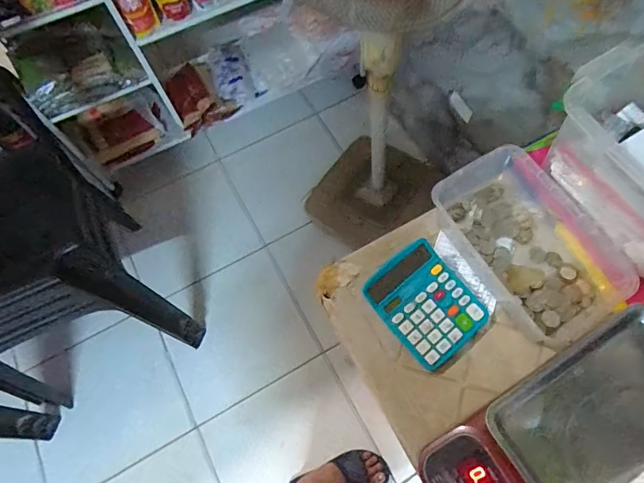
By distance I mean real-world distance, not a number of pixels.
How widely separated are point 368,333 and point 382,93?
644mm

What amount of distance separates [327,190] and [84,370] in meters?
0.869

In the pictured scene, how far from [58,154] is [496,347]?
3.668 feet

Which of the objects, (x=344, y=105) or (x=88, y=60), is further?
(x=344, y=105)

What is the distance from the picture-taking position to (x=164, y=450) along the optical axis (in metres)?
1.272

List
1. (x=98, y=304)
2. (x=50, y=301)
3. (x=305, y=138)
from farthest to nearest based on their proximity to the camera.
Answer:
1. (x=305, y=138)
2. (x=98, y=304)
3. (x=50, y=301)

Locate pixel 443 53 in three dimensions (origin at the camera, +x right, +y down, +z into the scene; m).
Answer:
(0.315, -0.483, 1.122)

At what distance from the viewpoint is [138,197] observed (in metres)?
1.520

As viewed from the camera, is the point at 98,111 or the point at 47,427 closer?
the point at 47,427

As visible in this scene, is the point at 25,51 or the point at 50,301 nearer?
the point at 50,301

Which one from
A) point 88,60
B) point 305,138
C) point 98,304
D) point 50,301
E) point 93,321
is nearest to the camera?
point 50,301

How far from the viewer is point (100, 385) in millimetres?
1313

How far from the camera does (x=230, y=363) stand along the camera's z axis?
4.503 ft

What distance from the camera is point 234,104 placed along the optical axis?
1481 mm

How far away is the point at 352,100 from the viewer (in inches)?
63.40

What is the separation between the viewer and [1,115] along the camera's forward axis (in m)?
1.297

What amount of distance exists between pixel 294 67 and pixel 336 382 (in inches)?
38.63

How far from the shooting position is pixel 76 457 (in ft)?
4.144

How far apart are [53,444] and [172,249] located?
2.040ft

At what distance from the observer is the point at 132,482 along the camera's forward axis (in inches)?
49.26

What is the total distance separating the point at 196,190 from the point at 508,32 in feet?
3.482

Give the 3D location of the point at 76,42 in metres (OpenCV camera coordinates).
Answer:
(-0.613, -0.501, 1.182)

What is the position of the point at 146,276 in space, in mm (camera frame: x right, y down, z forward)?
(-564, 114, 1501)
